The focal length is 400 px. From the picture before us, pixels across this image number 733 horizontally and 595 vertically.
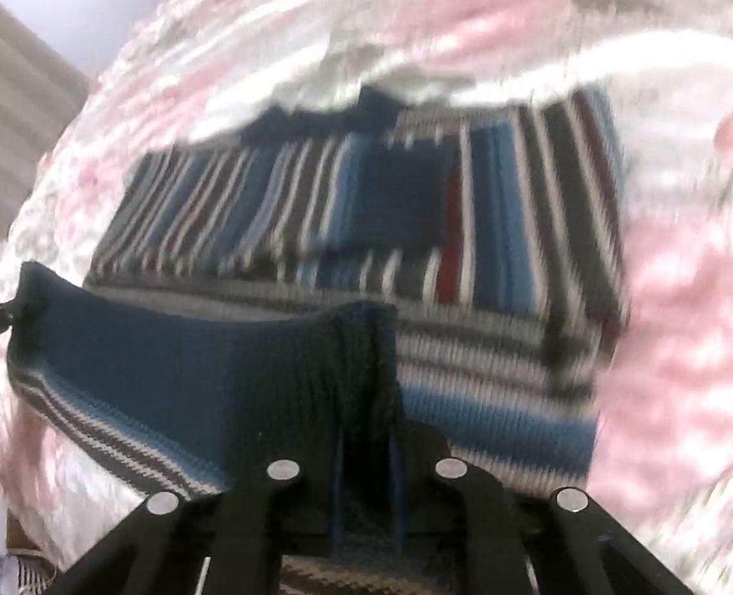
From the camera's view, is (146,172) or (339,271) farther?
(146,172)

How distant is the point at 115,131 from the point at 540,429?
0.76 meters

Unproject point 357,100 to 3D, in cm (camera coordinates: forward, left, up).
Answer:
(36.0, 0.8, 19.7)

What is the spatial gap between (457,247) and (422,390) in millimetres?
94

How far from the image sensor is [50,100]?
36.31 inches

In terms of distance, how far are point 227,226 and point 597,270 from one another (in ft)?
0.98

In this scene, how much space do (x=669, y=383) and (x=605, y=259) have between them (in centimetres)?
7.6

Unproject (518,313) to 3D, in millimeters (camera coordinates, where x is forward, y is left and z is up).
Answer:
(211, -86, -9)

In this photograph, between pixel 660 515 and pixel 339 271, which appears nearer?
pixel 660 515

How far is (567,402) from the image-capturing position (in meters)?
0.18

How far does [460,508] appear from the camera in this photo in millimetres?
67

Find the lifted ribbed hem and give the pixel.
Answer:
(185, 363)

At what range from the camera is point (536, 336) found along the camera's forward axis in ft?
0.66

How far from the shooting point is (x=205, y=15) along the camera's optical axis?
0.64m

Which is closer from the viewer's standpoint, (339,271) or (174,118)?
(339,271)

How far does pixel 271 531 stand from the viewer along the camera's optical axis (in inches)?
2.41

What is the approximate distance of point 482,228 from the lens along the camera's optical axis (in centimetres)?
24.9

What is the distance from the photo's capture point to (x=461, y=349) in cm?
22.1
